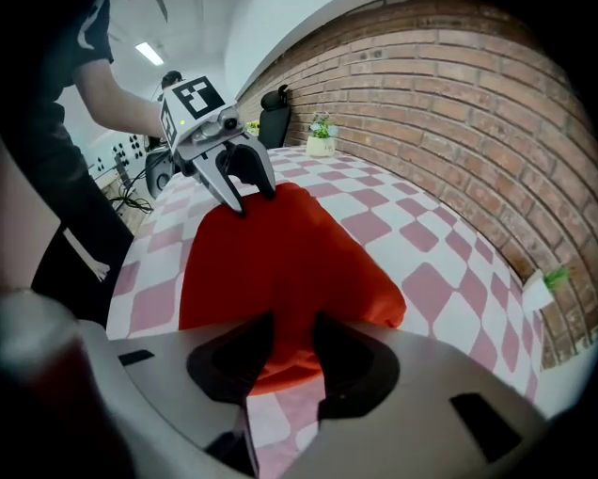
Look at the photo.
### I wonder if the surface at (286, 350) is further away from the camera than the surface at (396, 154). Reply YES or NO.
NO

### From where this photo was taken, how far away is the surface at (407, 144) (meters)? Roughly is fine. Digits only.
0.36

### What's the distance from my viewpoint to the surface at (216, 179) (meters)? Roughly is fine. Digits only.
0.16

